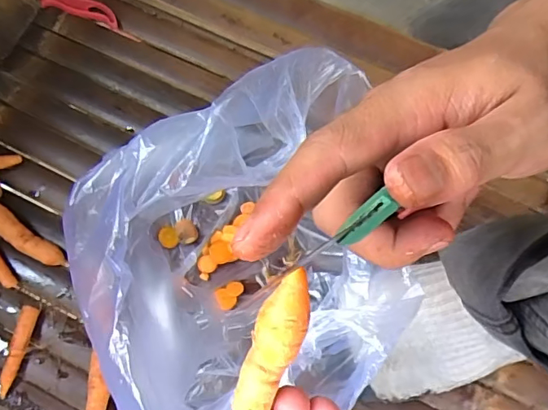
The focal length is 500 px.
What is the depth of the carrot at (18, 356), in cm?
37.9
